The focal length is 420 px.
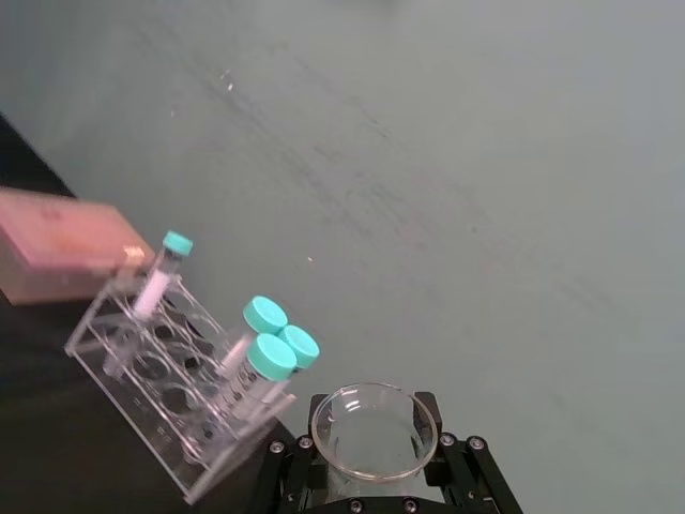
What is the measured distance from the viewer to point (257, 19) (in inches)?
28.82

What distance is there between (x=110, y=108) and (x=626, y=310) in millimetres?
980

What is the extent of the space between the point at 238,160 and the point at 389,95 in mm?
287

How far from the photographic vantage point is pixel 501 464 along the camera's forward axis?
60.9cm

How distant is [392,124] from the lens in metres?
0.652

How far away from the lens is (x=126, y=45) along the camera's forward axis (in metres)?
0.840

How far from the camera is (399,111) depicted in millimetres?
647

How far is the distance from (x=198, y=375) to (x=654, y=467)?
591mm

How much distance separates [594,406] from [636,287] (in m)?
0.169

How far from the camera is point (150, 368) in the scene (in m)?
0.331

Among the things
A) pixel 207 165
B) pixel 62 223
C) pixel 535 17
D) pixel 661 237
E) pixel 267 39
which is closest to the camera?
pixel 62 223

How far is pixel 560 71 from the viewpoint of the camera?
0.567 m

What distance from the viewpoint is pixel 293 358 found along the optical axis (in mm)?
294

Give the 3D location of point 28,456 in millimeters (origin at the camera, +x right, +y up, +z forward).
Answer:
(-190, -121, 254)

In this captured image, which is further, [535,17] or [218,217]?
[218,217]

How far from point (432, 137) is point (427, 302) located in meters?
0.248

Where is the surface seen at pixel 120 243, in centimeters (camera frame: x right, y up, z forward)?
(-20.9, 1.4, 39.5)

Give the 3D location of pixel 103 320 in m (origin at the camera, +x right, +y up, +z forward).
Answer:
(-0.189, -0.050, 0.331)

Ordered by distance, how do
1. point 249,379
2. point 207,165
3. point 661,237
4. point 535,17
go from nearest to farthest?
point 249,379 < point 661,237 < point 535,17 < point 207,165

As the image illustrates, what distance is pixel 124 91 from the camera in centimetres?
84.6

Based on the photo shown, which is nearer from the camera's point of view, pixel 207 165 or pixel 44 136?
pixel 207 165

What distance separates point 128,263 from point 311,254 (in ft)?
1.137

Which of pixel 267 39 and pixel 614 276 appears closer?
pixel 614 276
